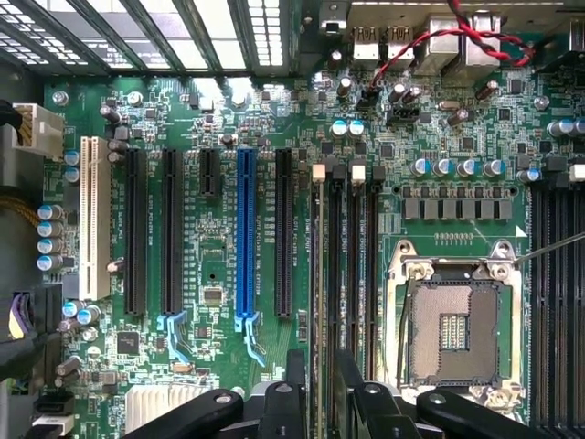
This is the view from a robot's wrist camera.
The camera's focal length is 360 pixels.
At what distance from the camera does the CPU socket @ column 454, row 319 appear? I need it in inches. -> ~7.9 inches
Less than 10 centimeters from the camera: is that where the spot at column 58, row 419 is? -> Nope
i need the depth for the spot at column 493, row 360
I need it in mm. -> ~200 millimeters
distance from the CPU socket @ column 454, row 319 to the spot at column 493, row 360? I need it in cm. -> ~3.2 centimeters
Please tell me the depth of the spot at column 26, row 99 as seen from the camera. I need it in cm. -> ~19.4 centimeters
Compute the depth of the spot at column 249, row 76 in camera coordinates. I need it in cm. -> ~20.3 centimeters
